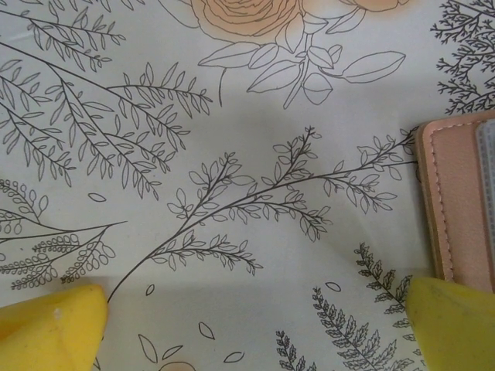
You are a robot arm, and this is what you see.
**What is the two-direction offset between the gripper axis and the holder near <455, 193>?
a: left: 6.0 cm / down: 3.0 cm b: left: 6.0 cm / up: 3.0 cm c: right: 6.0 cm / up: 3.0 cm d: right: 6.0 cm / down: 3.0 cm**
c

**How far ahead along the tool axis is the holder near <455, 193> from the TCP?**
1.1 cm

